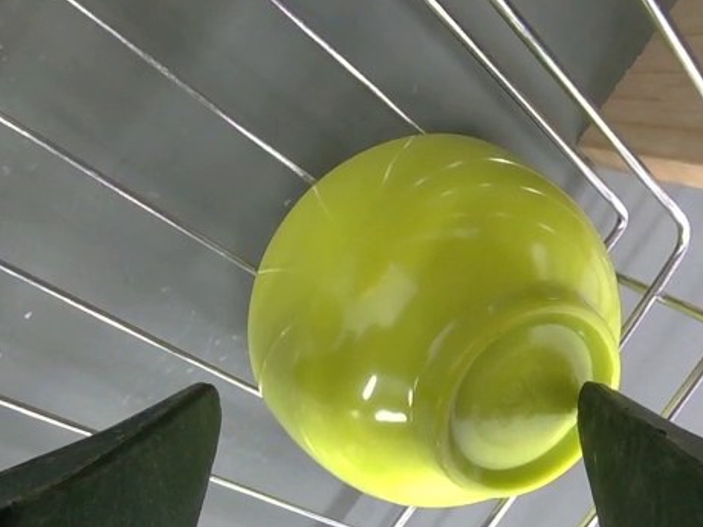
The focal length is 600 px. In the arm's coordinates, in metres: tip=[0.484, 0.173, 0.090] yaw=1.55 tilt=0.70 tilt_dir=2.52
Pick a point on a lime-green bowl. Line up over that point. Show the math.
Lime-green bowl: pixel (434, 306)
Spot straight below the gripper: (397, 396)
Offset right in the picture ~ 0.002 m
Offset up in the picture ~ 0.027 m
Picture right, in the arm's axes = (cos(yaw), sin(yaw)) = (cos(1.55), sin(1.55)) = (0.021, 1.000)
Picture up, in the arm's axes = (-sin(yaw), cos(yaw)) = (-1.000, 0.021)
Move = offset right * picture right + offset up * picture up = 0.002 * (0.021, 1.000) + 0.027 * (-1.000, 0.021) = (-0.027, 0.003) m
Target = tip + move = (0.484, 0.173) + (-0.027, 0.003) = (0.457, 0.176) m
Length of the move = sqrt((-0.027)**2 + 0.003**2) = 0.027 m
Lined up before moving (within 0.02 m)? 0.027 >= 0.02, so no
